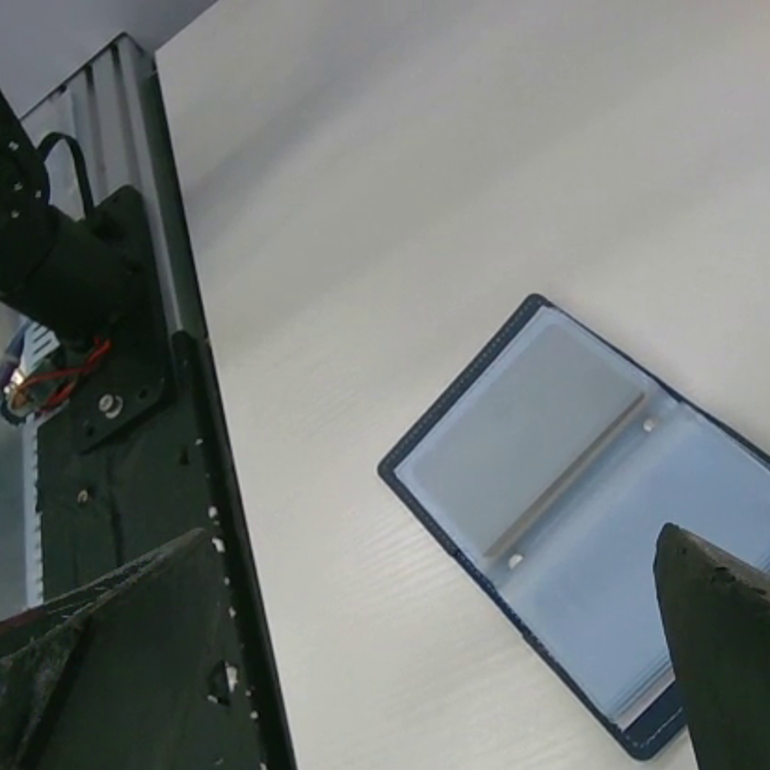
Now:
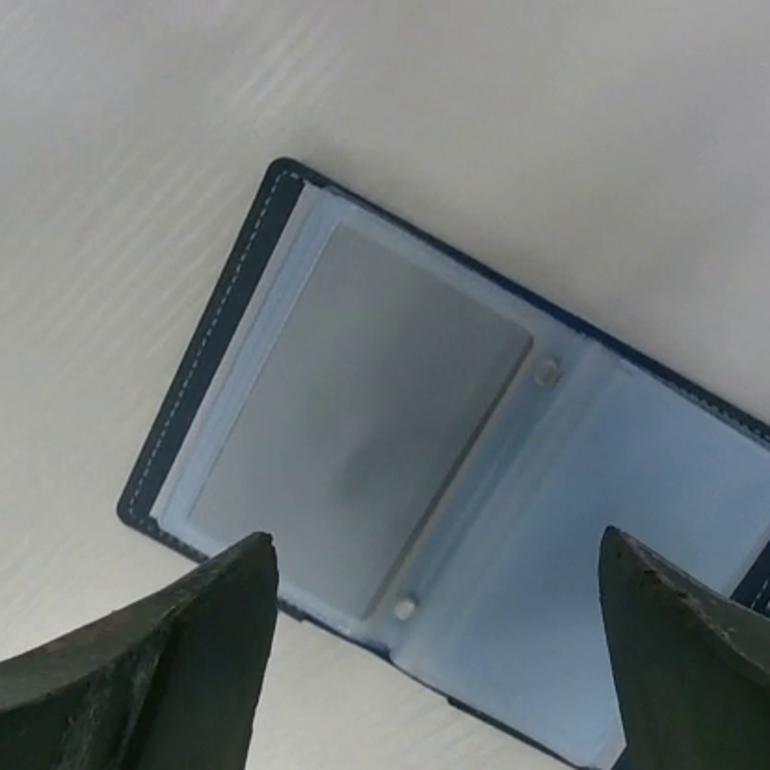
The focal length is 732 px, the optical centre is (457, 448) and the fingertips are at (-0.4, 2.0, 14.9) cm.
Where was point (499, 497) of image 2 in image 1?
[595, 494]
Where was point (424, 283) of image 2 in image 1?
[588, 359]
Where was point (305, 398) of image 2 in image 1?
[502, 414]
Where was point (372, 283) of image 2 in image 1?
[560, 355]
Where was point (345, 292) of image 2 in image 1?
[543, 358]
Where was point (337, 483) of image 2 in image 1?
[504, 468]
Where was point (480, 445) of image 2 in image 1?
[593, 458]
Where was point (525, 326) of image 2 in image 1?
[641, 387]
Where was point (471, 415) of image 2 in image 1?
[593, 437]
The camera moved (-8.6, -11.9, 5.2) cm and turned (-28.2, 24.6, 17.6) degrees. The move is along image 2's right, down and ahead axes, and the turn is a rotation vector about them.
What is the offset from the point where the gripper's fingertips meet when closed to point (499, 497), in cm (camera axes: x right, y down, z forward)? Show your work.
In image 1: (595, 494)
Lens distortion: small
Without the rotation = (595, 494) rotated by (28.2, -24.6, -17.6) degrees = (218, 113)
Disparity in y = 113 − 497 = -384 px
Pixels from centre = 113 − 448 = -335 px
Depth = (focal length × move down − pixels from centre × move ahead) / disparity = (732 × (-11.9) − (-335) × 5.2) / (-384) = (-8710.8 − (-1742)) / (-384) = -6968.8 / (-384) = 18.1 cm
Right of the camera = (x − centre x) × depth / focal length = (499 − 457) × 18.1 / 732 = 1.0 cm
Down from the camera = (y − centre y) × depth / focal length = (497 − 448) × 18.1 / 732 = 1.2 cm
Offset = (right, down, depth) − fingertips = (1.0, 1.2, 18.1) − (-0.4, 2.0, 14.9) = (1.4, -0.8, 3.2) cm
Between the fingers? no
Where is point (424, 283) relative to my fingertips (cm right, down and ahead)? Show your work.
In image 1: (588, 359)
Lens distortion: small
Without the rotation = (588, 359) rotated by (28.2, -24.6, -17.6) degrees = (149, -68)
Disparity in y = -68 − 283 = -351 px
Pixels from centre = -68 − 448 = -516 px
Depth = (focal length × move down − pixels from centre × move ahead) / disparity = (732 × (-11.9) − (-516) × 5.2) / (-351) = (-8710.8 − (-2683.2)) / (-351) = -6027.6 / (-351) = 17.2 cm
Right of the camera = (x − centre x) × depth / focal length = (424 − 457) × 17.2 / 732 = -0.8 cm
Down from the camera = (y − centre y) × depth / focal length = (283 − 448) × 17.2 / 732 = -3.9 cm
Offset = (right, down, depth) − fingertips = (-0.8, -3.9, 17.2) − (-0.4, 2.0, 14.9) = (-0.4, -5.9, 2.3) cm
Between the fingers? no
